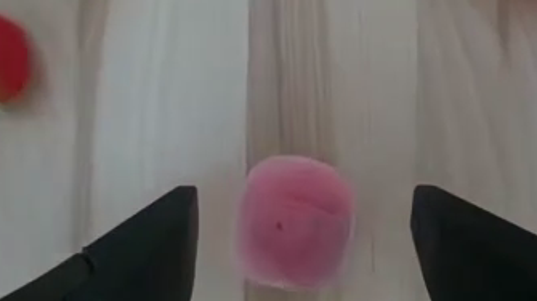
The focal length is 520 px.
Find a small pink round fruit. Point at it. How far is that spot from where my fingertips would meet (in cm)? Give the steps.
Where the fingertips would meet: pixel (310, 213), depth ≈ 11.0 cm
Small pink round fruit: pixel (295, 228), depth ≈ 11.7 cm
Forward = object depth − fingertip depth = 11.7 − 11.0 = 0.7 cm
Right of the fingertips ≈ -0.3 cm
Down from the fingertips ≈ 0.5 cm
Straight-line distance = √(forward² + right² + down²) = √(0.7² + (-0.3)² + 0.5²) = 0.9 cm
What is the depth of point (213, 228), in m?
0.140
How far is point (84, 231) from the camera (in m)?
0.140
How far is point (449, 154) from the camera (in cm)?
14.1
